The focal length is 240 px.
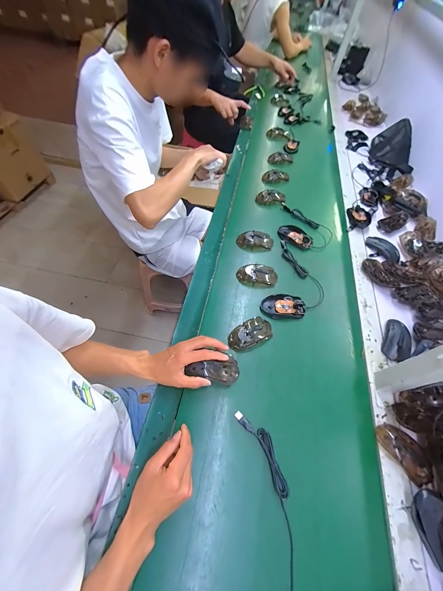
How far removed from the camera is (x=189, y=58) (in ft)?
1.817

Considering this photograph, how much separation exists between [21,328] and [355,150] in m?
1.410

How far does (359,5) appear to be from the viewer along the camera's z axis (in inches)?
54.45

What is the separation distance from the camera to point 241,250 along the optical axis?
70.8 centimetres

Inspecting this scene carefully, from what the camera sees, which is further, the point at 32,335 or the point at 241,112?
the point at 241,112

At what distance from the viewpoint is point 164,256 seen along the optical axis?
0.977 metres

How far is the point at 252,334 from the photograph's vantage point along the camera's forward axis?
539 mm

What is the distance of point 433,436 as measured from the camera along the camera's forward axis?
45.0 centimetres

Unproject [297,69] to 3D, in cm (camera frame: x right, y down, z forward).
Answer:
(57.0, -167.6, 174.5)

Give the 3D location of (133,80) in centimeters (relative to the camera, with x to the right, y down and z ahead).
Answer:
(-23.6, -58.0, 63.4)

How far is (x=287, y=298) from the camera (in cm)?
61.6

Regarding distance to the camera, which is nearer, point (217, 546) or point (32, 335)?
point (32, 335)

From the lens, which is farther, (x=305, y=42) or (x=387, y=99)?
(x=305, y=42)

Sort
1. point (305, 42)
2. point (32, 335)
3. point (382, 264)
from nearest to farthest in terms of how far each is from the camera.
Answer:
1. point (32, 335)
2. point (382, 264)
3. point (305, 42)

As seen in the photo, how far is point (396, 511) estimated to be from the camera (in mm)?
415

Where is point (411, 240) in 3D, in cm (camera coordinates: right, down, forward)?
(62.4, -18.2, 77.0)

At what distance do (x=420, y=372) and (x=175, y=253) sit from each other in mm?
834

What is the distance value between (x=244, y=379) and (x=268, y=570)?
0.283 metres

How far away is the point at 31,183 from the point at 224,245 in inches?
79.65

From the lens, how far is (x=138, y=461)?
0.420 m

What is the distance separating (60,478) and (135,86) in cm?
87.6

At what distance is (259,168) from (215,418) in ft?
3.098

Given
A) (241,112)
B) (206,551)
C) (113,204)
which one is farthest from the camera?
(241,112)
